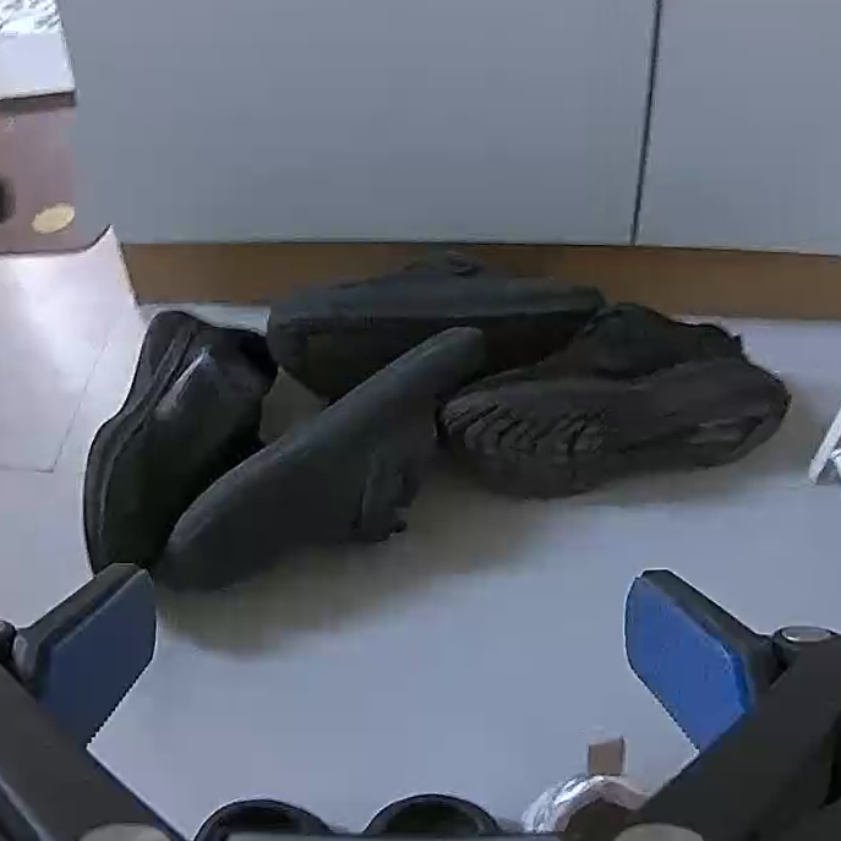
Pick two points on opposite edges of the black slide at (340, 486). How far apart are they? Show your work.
True size ≈ 10.2 cm
Edges: (300, 425), (377, 541)
Size in the image = √((377 − 300)² + (541 − 425)²) = 139 px
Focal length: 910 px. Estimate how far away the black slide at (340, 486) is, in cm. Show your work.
Depth = focal length × true size ÷ size in the image = 910 × 10.2 ÷ 139 = 66.8 cm
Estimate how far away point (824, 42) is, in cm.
63.9
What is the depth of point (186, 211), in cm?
81.9
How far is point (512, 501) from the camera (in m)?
0.718
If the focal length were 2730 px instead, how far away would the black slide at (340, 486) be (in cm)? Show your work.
Depth = focal length × true size ÷ size in the image = 2730 × 10.2 ÷ 139 = 200.3 cm
